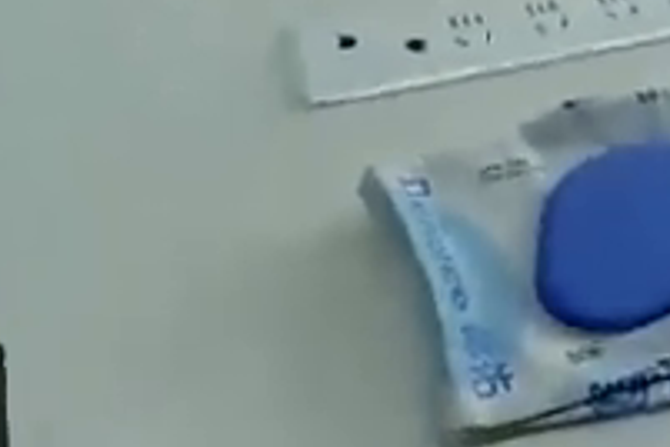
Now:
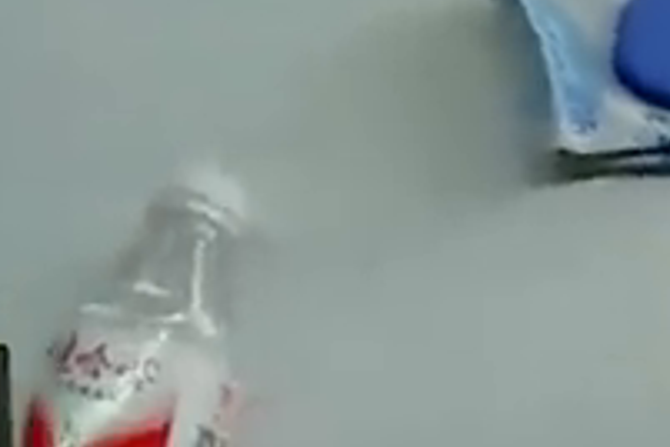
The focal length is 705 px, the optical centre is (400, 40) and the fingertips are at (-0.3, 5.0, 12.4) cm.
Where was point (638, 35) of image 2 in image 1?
[565, 238]
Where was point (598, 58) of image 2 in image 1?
[514, 279]
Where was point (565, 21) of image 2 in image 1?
[468, 237]
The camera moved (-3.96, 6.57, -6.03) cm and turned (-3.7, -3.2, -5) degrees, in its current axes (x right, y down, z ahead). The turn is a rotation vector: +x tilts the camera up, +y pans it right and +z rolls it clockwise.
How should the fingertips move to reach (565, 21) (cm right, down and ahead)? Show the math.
Match in image 1: (468, 237)
Lens distortion: small
With the camera's turn undone = (468, 237) rotated by (3.7, 3.2, 5) degrees = (491, 197)
Disparity in y = 197 - 21 = 176 px
Pixels from centre = 197 - 40 = 157 px
Depth = (focal length * move down - pixels from centre * move ahead) / disparity = (705 * 6.57 - 157 * (-6.03)) / 176 = (4631.85 - (-946.71)) / 176 = 5578.56 / 176 = 31.7 cm
Right of the camera = (x - centre x) * depth / focal length = (565 - 400) * 31.7 / 705 = 7.4 cm
Down from the camera = (y - centre y) * depth / focal length = (21 - 40) * 31.7 / 705 = -0.9 cm
From the fingertips = (right, down, depth) - fingertips = (7.4, -0.9, 31.7) - (-0.3, 5.0, 12.4) = (7.7, -5.9, 19.3) cm
Between the fingers? no
